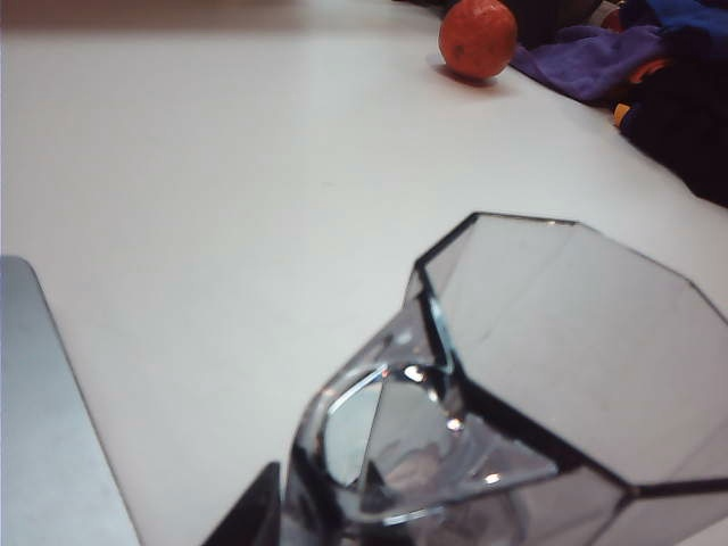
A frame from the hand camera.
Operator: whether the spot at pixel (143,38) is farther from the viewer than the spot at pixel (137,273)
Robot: Yep.
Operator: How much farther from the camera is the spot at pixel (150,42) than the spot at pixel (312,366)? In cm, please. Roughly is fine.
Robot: About 20 cm.
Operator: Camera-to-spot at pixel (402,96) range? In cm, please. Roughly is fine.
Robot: About 46 cm.
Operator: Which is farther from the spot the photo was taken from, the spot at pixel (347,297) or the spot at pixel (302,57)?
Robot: The spot at pixel (302,57).
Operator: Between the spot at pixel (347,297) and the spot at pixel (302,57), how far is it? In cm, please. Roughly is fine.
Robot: About 31 cm.
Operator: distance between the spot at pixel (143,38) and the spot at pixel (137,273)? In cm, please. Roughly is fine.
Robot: About 28 cm.
